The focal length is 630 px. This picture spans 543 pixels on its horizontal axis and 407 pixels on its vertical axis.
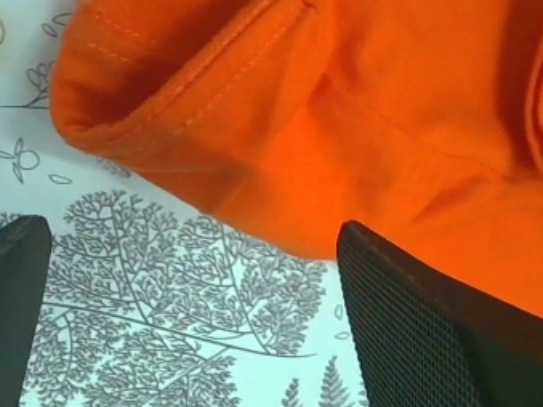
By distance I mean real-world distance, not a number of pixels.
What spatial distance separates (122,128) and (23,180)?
42mm

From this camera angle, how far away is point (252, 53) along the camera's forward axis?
151 millimetres

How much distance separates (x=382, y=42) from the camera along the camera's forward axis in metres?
0.18

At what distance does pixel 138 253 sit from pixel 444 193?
105mm

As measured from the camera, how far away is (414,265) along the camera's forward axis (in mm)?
116

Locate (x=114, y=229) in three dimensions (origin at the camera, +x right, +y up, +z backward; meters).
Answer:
(-0.047, -0.008, -0.185)

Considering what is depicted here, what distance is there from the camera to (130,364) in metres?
0.21

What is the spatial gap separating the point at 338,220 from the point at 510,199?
0.296 feet

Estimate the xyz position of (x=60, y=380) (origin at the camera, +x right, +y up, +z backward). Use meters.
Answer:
(-0.068, -0.057, -0.198)

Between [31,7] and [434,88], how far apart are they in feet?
0.41

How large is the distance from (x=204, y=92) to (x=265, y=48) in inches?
0.77

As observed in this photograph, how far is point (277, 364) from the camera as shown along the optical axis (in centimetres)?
24.1

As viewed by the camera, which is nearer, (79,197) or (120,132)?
(120,132)

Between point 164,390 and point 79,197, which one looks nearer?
point 79,197

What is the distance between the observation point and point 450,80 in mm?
209

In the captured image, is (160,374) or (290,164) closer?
(290,164)

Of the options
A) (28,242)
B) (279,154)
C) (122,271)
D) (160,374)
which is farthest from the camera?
(160,374)

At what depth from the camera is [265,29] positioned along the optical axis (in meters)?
0.15

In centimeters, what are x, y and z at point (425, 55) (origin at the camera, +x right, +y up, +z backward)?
(4.8, 4.7, -20.0)

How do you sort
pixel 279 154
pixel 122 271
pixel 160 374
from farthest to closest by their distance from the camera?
pixel 160 374
pixel 122 271
pixel 279 154

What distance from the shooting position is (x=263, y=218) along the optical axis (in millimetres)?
179

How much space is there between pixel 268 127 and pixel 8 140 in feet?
0.22

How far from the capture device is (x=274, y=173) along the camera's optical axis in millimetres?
171
